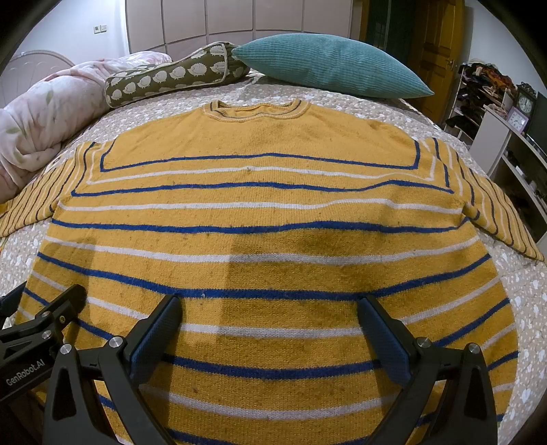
In camera coordinates, the surface at (240, 276) has a depth of 11.1 centimeters.
In camera coordinates, the surface at (205, 266) has a depth of 11.5 centimeters.
In camera coordinates, the surface at (307, 266) has a depth of 11.3 centimeters.
In camera coordinates, the surface at (236, 87) has a depth of 38.1 centimeters.
